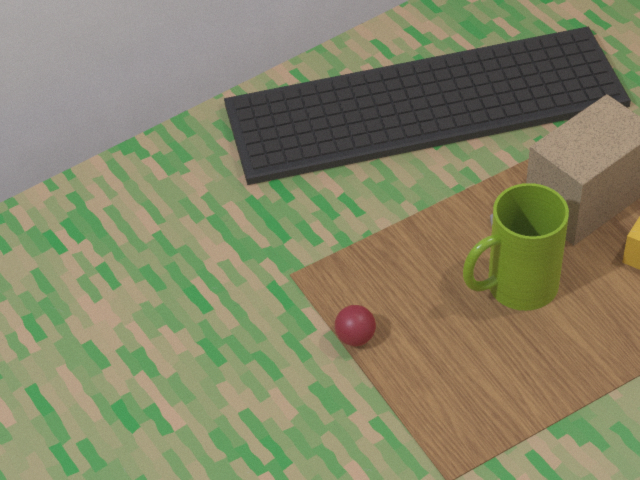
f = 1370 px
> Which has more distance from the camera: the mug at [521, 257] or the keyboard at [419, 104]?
The keyboard
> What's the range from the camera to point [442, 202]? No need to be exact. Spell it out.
Five feet
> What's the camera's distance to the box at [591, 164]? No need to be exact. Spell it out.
Four feet
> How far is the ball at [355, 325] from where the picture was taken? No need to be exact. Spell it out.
Four feet
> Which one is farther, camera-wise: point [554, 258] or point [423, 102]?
Point [423, 102]
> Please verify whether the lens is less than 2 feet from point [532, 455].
No
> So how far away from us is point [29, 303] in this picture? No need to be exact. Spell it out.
Five feet
